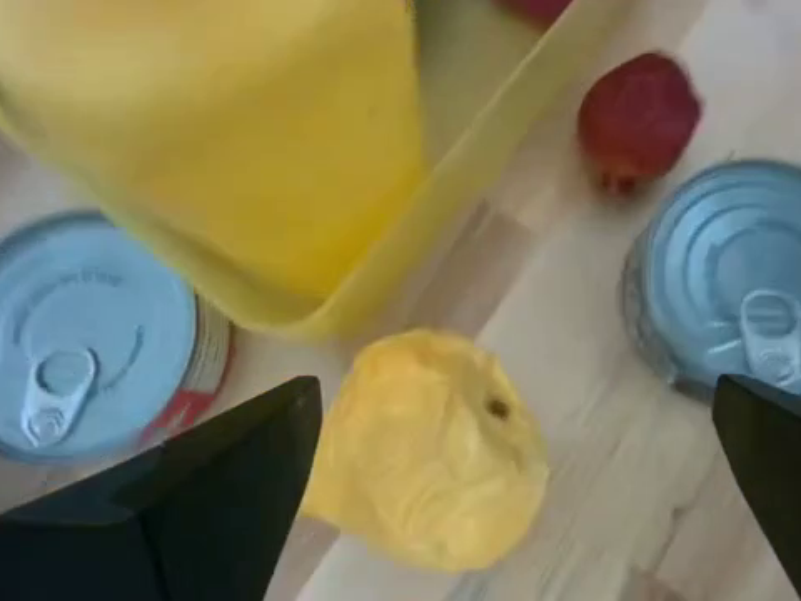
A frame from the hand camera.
Measured at the fingertips, my distance to the fruit @ 638,116 is 12.6cm.
